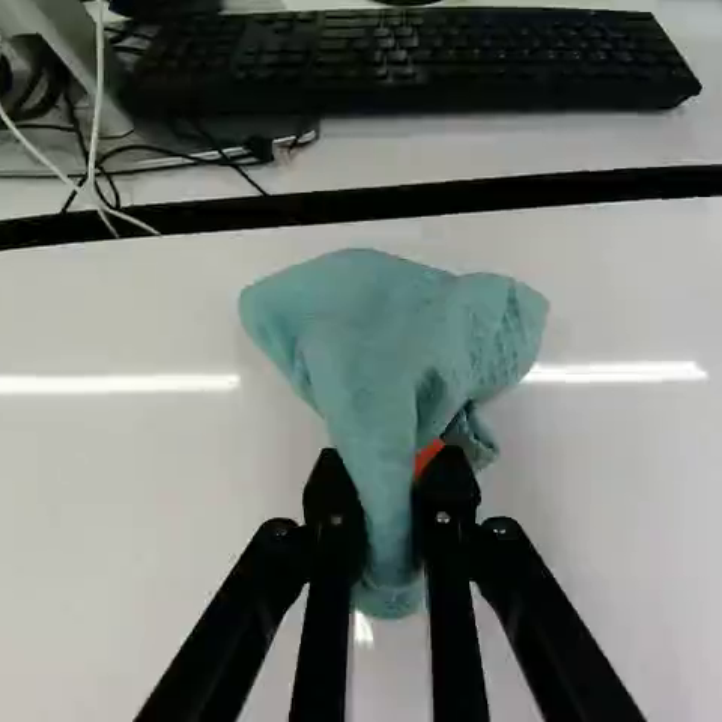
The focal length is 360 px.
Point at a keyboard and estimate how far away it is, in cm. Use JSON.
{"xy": [418, 57], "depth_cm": 26.8}
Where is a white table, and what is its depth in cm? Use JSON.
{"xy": [87, 512], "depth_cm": 20.6}
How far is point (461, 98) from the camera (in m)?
0.271
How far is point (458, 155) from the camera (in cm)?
27.6
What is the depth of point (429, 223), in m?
0.262
